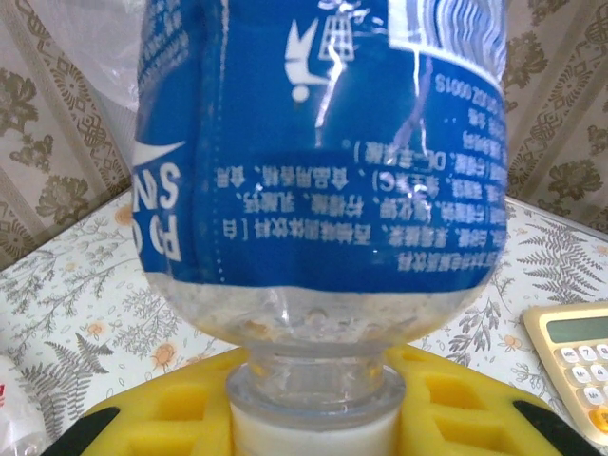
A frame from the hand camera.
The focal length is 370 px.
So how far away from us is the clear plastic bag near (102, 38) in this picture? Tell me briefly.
The depth is 24.2 centimeters.
